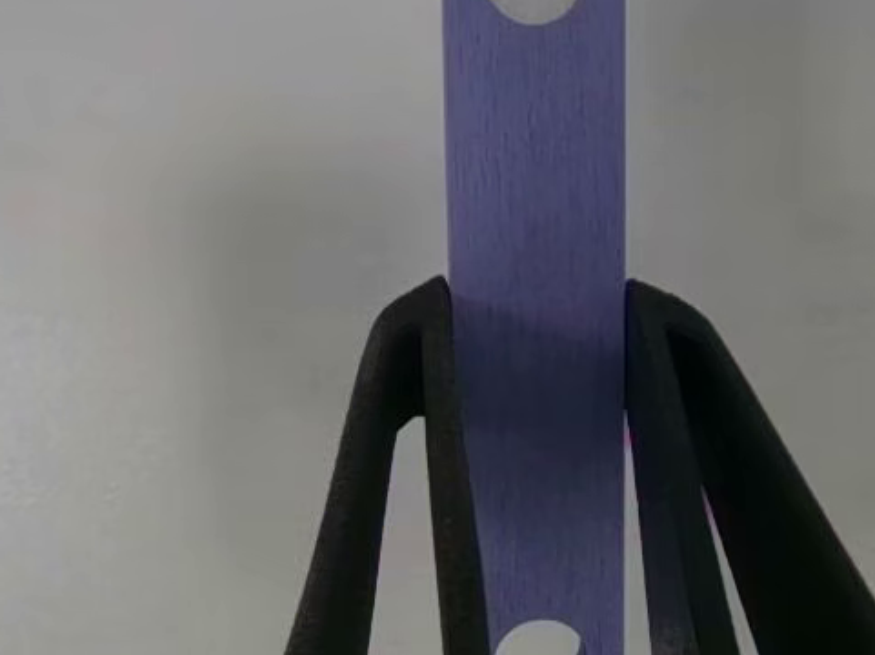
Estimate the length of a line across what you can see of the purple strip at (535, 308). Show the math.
Real span: about 1.8 cm
Edges: (456, 309), (623, 307)
Apparent span = sqrt((623 - 456)^2 + (309 - 307)^2) = 167 px
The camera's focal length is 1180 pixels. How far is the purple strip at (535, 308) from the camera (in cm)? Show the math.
Distance from the camera = focal length * real span / apparent span = 1180 * 1.8 / 167 = 12.7 cm
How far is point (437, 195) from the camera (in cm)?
15.7
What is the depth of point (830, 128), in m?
0.16
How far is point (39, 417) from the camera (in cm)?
16.1
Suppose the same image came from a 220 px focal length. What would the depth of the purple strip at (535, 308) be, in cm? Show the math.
Distance from the camera = focal length * real span / apparent span = 220 * 1.8 / 167 = 2.4 cm
